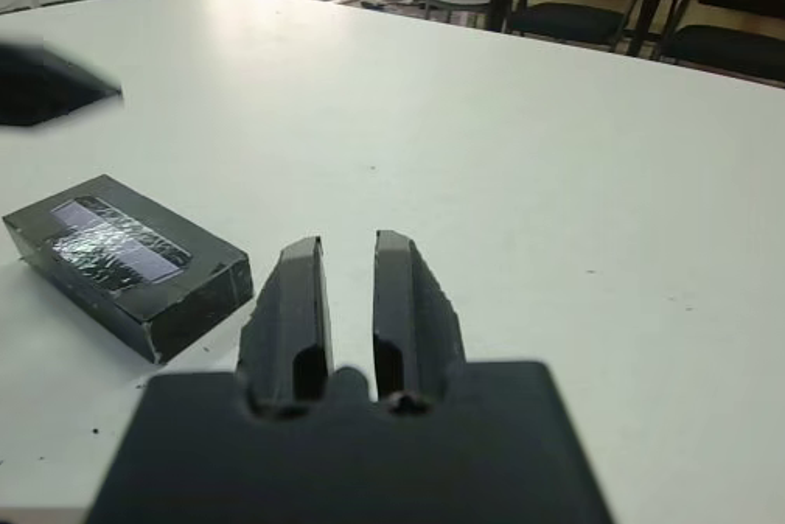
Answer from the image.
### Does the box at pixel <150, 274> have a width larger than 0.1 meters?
nope

